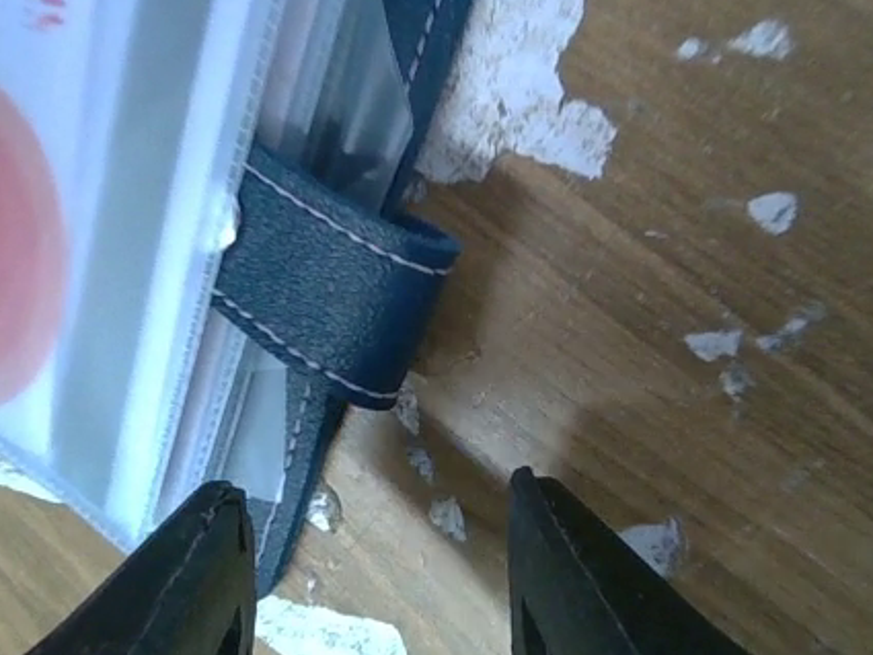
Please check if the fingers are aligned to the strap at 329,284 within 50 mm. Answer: yes
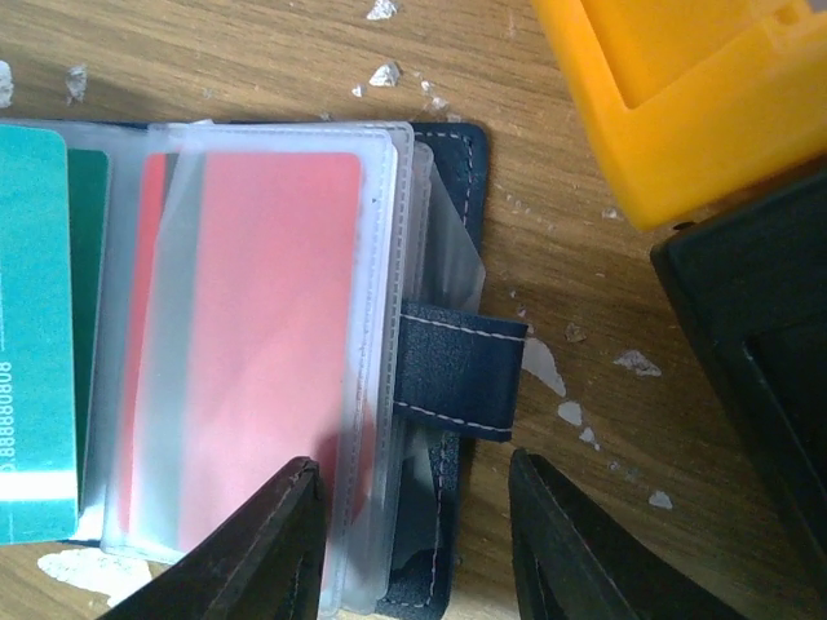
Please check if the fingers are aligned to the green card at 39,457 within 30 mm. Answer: no
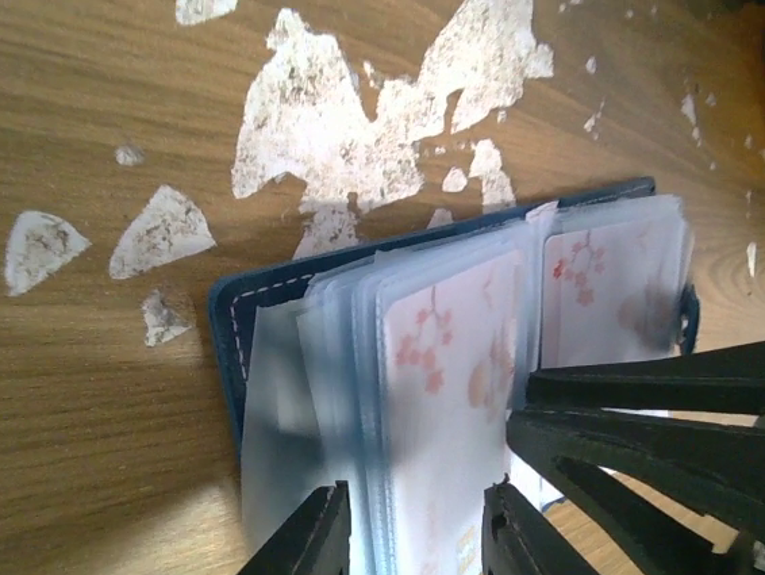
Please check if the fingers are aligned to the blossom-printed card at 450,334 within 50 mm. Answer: yes
